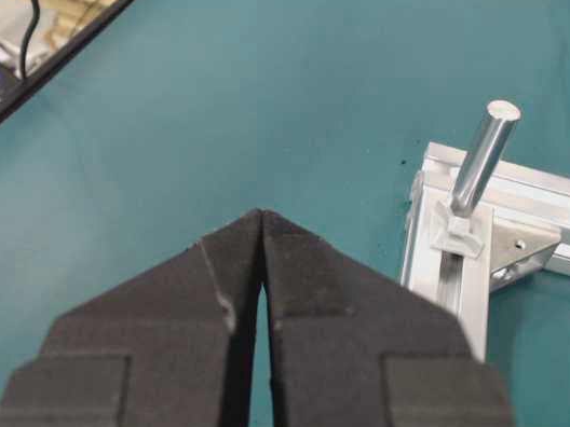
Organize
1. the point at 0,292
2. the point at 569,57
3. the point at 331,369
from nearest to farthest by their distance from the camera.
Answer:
the point at 331,369
the point at 0,292
the point at 569,57

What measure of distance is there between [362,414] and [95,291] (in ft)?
0.67

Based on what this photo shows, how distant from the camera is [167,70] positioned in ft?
1.19

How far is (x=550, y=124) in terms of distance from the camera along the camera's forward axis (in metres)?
0.38

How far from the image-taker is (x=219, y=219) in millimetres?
300

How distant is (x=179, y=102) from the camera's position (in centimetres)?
34.7

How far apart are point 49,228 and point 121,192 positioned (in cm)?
3.5

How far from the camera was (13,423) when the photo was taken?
78 millimetres

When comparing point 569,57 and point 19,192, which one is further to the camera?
point 569,57

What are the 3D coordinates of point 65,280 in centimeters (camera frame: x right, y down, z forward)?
(-8.4, 2.6, 26.7)

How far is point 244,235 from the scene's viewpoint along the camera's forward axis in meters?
0.13

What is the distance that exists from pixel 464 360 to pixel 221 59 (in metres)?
0.32

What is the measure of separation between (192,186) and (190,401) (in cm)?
23.7

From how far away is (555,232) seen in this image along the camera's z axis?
29.1 centimetres

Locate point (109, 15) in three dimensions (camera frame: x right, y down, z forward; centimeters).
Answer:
(-9.7, -11.0, 38.7)

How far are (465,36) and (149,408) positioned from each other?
39.5 cm

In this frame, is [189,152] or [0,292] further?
[189,152]

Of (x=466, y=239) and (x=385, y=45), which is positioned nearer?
(x=466, y=239)

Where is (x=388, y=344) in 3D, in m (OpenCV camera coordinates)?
(0.012, 0.015, 0.083)

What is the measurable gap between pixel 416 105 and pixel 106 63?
0.16 m

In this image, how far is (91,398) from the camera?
0.08m

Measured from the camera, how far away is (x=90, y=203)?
29.5 centimetres

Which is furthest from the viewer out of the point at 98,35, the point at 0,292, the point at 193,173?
the point at 98,35
